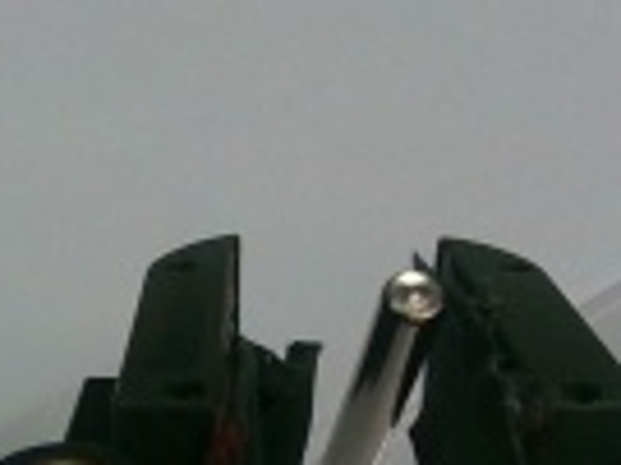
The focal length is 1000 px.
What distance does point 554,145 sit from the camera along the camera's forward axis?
226mm

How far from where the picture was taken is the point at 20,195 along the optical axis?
18.3 centimetres

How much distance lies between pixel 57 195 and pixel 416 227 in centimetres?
6.9

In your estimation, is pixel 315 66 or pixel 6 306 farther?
pixel 315 66

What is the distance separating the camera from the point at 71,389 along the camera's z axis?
0.513 ft

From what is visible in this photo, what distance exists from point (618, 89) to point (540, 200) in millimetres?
50

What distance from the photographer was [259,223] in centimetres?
19.0

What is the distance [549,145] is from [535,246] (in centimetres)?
3.3

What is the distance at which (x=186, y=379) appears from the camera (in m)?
0.079

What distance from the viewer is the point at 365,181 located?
204mm

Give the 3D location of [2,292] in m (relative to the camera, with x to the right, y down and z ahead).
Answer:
(-0.053, 0.010, 0.167)

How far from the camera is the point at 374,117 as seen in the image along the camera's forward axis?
219 millimetres

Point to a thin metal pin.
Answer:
(351, 453)

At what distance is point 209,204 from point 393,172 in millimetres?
41

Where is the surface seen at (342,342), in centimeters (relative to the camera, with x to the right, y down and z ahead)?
(0.5, 1.9, 17.4)

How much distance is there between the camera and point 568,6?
0.267m

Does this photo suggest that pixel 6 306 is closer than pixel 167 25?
Yes
